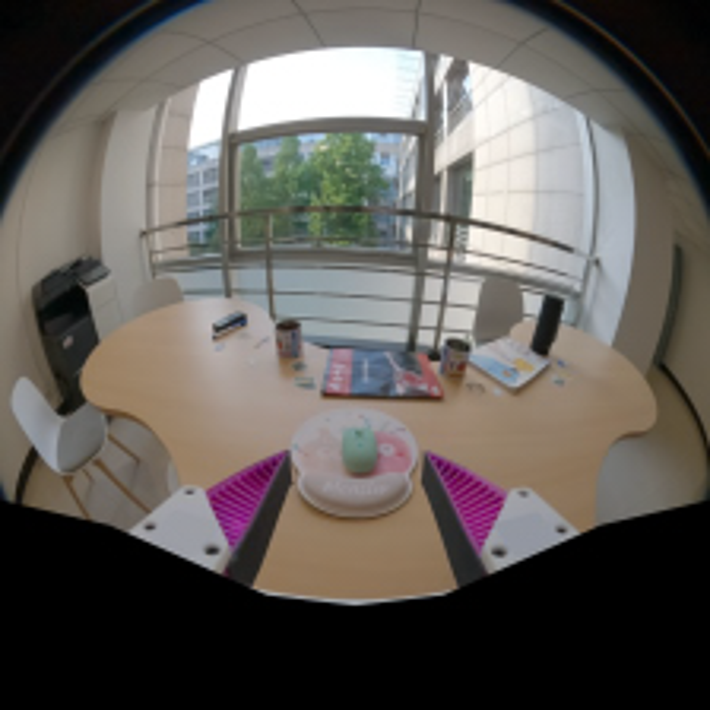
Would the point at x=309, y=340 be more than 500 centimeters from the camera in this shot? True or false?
false
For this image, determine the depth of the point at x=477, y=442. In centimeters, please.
approximately 49.0 centimeters
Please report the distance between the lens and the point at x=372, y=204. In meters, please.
approximately 1.757 meters
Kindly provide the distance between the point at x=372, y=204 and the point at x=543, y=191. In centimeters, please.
approximately 200.6 centimeters
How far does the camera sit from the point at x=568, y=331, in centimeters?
approximately 103.4 centimeters
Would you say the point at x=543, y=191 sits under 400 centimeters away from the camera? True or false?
true
